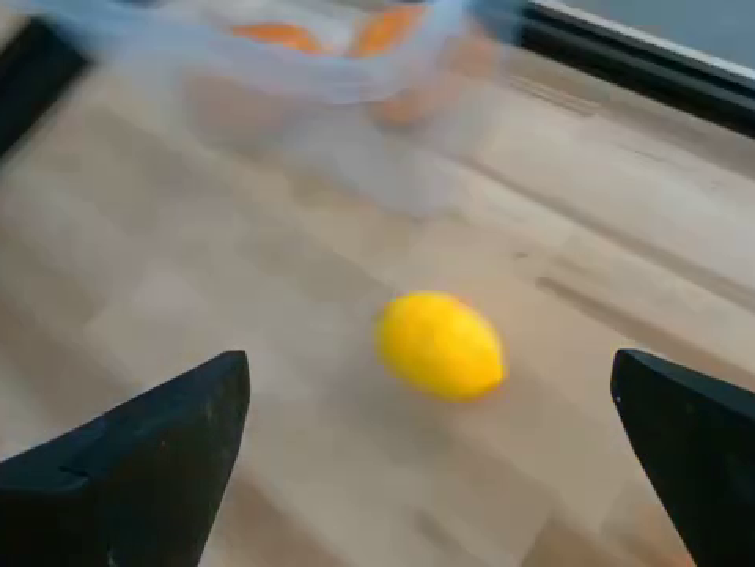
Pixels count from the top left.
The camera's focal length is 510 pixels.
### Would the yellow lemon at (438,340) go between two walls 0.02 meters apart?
no

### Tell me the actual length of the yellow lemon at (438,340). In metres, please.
0.067 meters

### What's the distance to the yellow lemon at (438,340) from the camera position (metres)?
0.246 meters

